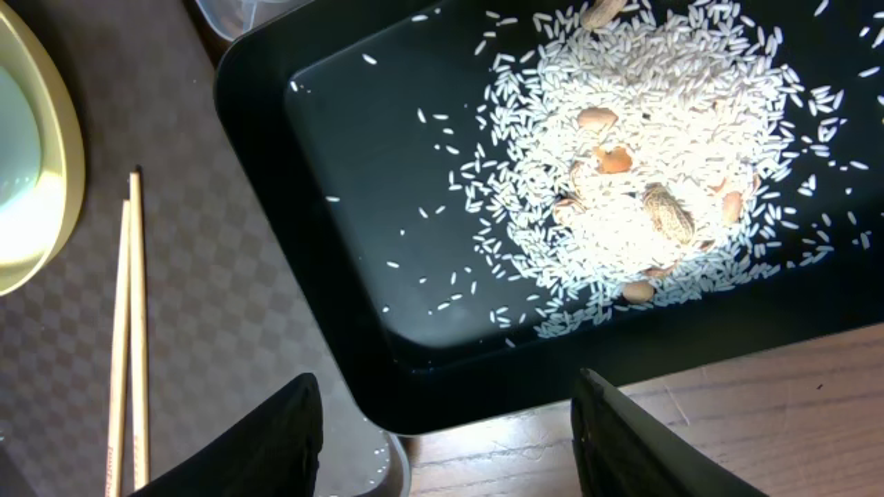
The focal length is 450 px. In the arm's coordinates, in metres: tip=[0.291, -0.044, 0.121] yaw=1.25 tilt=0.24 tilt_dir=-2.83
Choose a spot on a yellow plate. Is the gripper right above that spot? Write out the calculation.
Yellow plate: at (37, 222)
Where the gripper would land: (478, 256)
Offset right in the image ≈ -0.254 m
Offset up in the image ≈ 0.009 m
Image right, in the arm's axes = (cos(yaw), sin(yaw)) = (cos(1.25), sin(1.25)) = (0.315, 0.949)
Image up, in the arm's axes = (-sin(yaw), cos(yaw)) = (-0.949, 0.315)
Move = offset right × image right + offset up × image up = -0.254 × (0.315, 0.949) + 0.009 × (-0.949, 0.315) = (-0.089, -0.238) m
Goal = tip + move = (0.291, -0.044) + (-0.089, -0.238) = (0.202, -0.282) m
Length of the move = √((-0.089)² + (-0.238)²) = 0.254 m
Lined up (within 0.02 m)? 0.254 ≥ 0.02, so no
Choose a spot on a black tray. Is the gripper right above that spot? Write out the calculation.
Black tray: at (333, 140)
Where the gripper would land: (478, 256)
Offset right in the image ≈ -0.071 m
Offset up in the image ≈ 0.056 m
Image right, in the arm's axes = (cos(yaw), sin(yaw)) = (cos(1.25), sin(1.25)) = (0.315, 0.949)
Image up, in the arm's axes = (-sin(yaw), cos(yaw)) = (-0.949, 0.315)
Move = offset right × image right + offset up × image up = -0.071 × (0.315, 0.949) + 0.056 × (-0.949, 0.315) = (-0.076, -0.050) m
Goal = tip + move = (0.291, -0.044) + (-0.076, -0.050) = (0.215, -0.094) m
Length of the move = √((-0.076)² + (-0.050)²) = 0.091 m
Lined up (within 0.02 m)? 0.091 ≥ 0.02, so no
